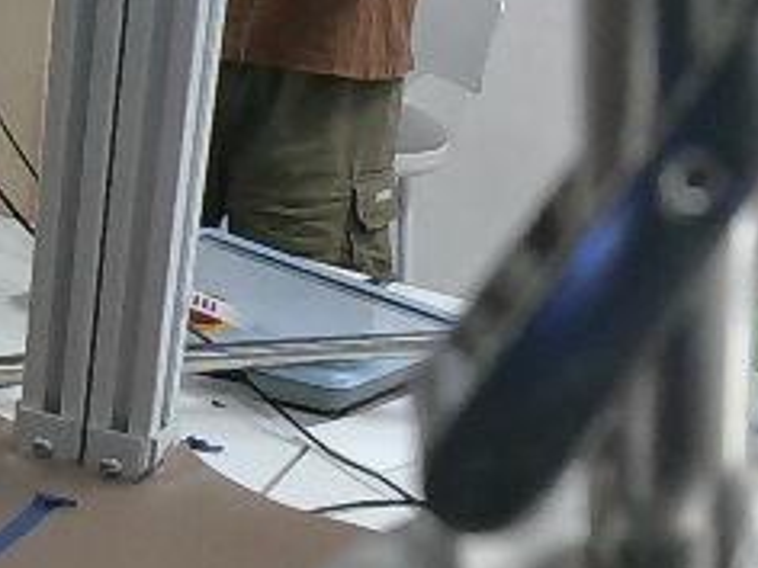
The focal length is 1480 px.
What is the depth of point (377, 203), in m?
1.794
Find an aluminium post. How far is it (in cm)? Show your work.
Pixel: (142, 46)
Endpoints: (53, 58), (216, 75)
Size in the image = √((216 − 53)² + (75 − 58)²) = 164 px
True size ≈ 6.4 cm
Distance from the camera = focal length × true size / size in the image = 1480 × 6.4 / 164 = 57.8 cm
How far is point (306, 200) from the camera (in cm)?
172.8
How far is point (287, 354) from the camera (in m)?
1.016
